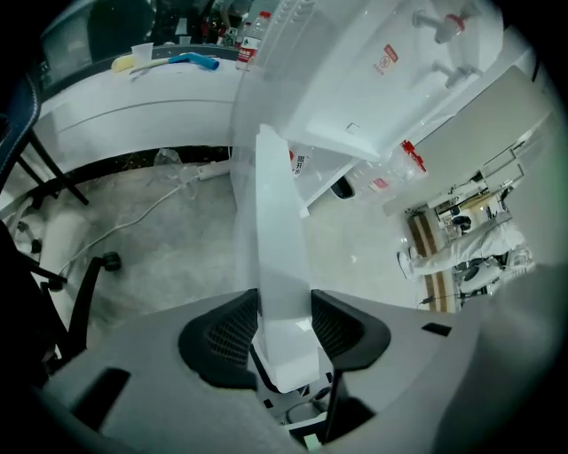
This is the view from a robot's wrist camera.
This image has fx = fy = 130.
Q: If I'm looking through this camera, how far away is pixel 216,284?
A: Somewhere near 403 millimeters.
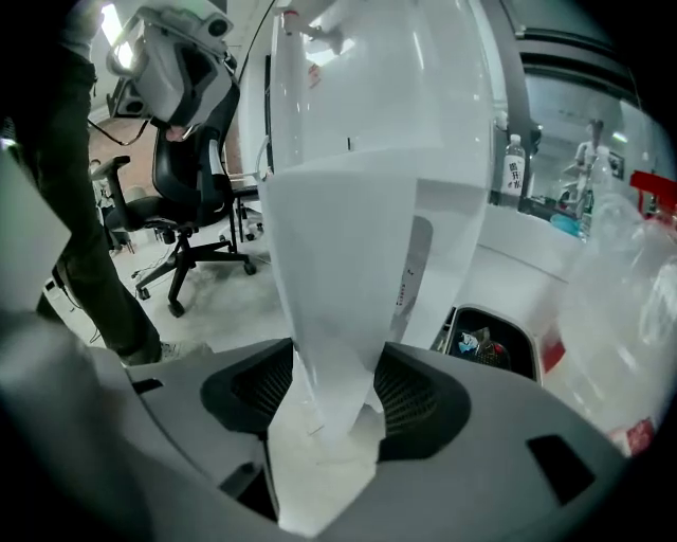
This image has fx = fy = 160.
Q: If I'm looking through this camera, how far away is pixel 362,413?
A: Somewhere near 259 millimeters.
